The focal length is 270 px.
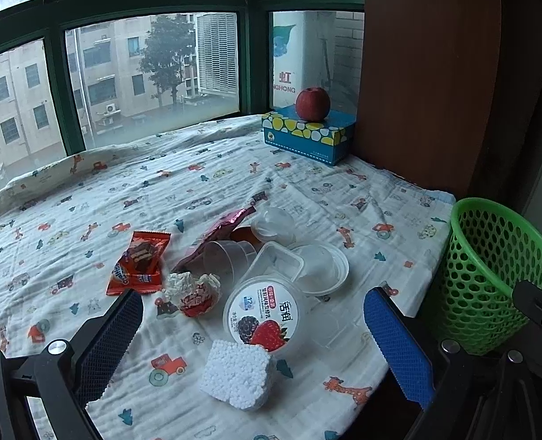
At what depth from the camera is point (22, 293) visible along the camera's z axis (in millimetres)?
283

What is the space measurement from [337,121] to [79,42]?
68.7 centimetres

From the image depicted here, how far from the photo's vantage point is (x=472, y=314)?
315 mm

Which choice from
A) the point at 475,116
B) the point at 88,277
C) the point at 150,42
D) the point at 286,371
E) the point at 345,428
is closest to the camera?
the point at 345,428

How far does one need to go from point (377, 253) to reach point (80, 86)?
2.486 feet

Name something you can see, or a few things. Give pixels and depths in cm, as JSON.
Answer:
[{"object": "brown wood panel", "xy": [428, 45], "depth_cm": 38.5}, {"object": "red foil wrapper", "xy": [222, 229], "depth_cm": 35.7}, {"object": "blue tissue box", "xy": [306, 136], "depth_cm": 61.6}, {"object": "red apple", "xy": [312, 104], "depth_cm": 58.9}, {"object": "orange snack packet", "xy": [140, 261], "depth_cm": 33.7}, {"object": "crumpled wrapper", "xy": [192, 290], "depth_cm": 28.2}]

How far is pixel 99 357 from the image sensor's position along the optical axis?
66 millimetres

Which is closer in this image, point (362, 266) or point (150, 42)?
point (362, 266)

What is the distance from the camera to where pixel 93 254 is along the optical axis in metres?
0.38

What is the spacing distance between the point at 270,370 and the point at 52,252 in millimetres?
421

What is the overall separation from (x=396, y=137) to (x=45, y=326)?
726mm

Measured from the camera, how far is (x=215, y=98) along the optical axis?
2.769 ft

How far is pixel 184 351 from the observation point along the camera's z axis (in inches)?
10.37

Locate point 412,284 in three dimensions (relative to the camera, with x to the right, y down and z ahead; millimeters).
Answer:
(190, 87, 324)

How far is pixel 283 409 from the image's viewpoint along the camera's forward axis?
21.2 cm

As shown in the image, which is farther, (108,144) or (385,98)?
(108,144)

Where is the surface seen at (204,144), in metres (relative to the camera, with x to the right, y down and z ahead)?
(-0.187, -0.215, 0.733)

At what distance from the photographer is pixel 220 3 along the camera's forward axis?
620 mm
